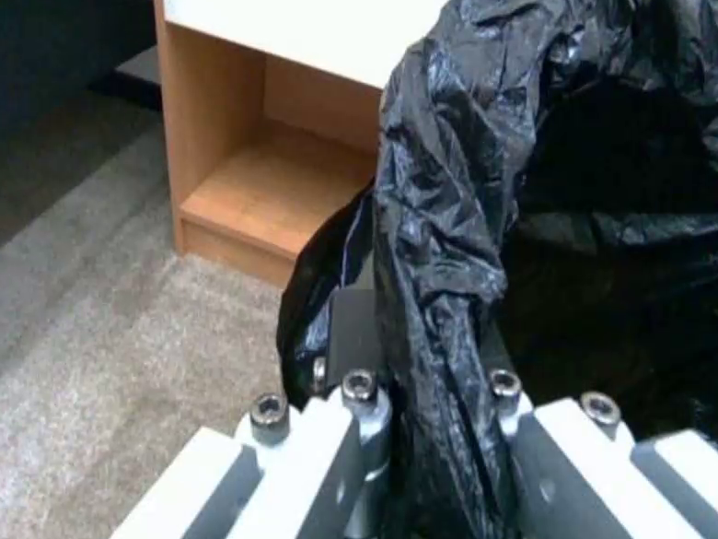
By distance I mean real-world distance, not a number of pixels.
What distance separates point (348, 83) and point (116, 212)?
0.437m

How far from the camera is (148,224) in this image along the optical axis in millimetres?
749

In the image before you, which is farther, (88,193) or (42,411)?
(88,193)

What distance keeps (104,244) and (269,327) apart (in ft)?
0.950

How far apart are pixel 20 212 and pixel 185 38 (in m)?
0.371

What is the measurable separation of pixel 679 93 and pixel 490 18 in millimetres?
73

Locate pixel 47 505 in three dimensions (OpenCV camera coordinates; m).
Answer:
(-0.316, 0.179, 0.449)

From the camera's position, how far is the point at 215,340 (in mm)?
617

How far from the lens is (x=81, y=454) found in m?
0.488

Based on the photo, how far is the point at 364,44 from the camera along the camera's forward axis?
502 millimetres

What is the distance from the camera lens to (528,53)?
0.133 meters

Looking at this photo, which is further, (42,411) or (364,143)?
(364,143)

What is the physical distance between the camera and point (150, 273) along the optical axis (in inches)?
26.72

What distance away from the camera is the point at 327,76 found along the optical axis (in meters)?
0.837

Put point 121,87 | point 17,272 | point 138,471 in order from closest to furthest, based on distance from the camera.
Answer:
point 138,471, point 17,272, point 121,87

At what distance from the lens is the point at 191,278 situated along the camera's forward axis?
68.5 centimetres

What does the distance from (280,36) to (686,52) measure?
45.0 centimetres

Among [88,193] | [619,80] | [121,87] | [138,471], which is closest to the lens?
[619,80]

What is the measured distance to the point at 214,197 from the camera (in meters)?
0.706

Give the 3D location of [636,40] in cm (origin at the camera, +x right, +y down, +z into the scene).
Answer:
(9.3, -5.7, 15.0)

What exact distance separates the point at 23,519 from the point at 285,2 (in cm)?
48.4

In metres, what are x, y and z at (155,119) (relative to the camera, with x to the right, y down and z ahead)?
(-0.438, -0.242, 0.967)

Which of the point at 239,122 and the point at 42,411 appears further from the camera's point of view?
the point at 239,122
